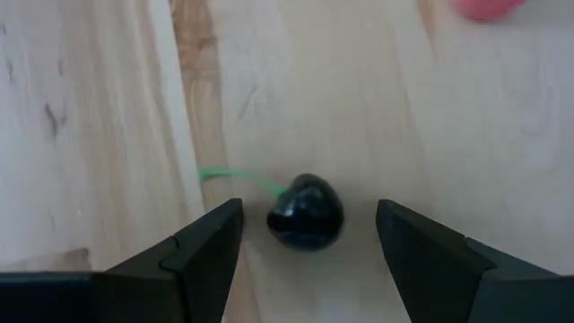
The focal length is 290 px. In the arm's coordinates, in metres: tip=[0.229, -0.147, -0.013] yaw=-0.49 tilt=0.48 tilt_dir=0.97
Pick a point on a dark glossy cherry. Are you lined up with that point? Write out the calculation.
Dark glossy cherry: at (306, 216)
Spot straight below the gripper: (316, 214)
Gap right in the picture ≈ -0.005 m
Gap up in the picture ≈ 0.001 m
Picture right, in the arm's axes = (cos(yaw), sin(yaw)) = (cos(-0.49), sin(-0.49)) = (0.882, -0.471)
Picture up, in the arm's axes = (-sin(yaw), cos(yaw)) = (0.471, 0.882)
Move = gap right × picture right + gap up × picture up = -0.005 × (0.882, -0.471) + 0.001 × (0.471, 0.882) = (-0.004, 0.003) m
New position = tip + move = (0.229, -0.147) + (-0.004, 0.003) = (0.225, -0.144) m
Length of the move = √((-0.004)² + 0.003²) = 0.005 m
Lined up (within 0.02 m)? 0.005 < 0.02, so yes
